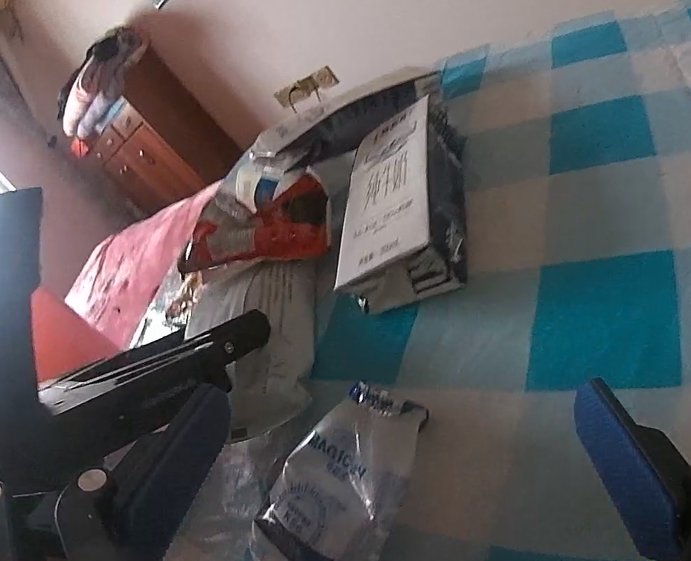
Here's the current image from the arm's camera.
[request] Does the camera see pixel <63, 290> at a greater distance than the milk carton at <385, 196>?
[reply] yep
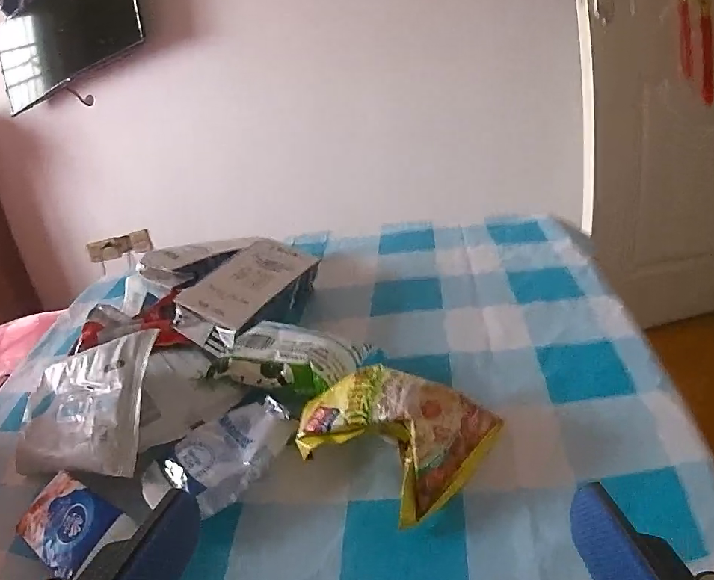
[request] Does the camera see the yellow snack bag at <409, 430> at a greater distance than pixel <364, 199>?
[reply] nope
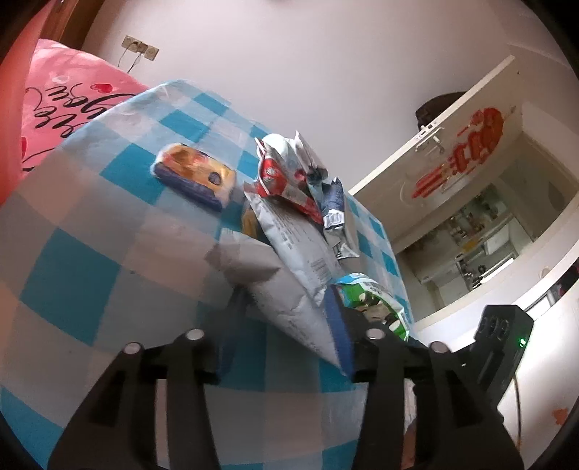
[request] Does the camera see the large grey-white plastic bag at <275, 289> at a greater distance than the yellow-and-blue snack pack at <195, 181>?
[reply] nope
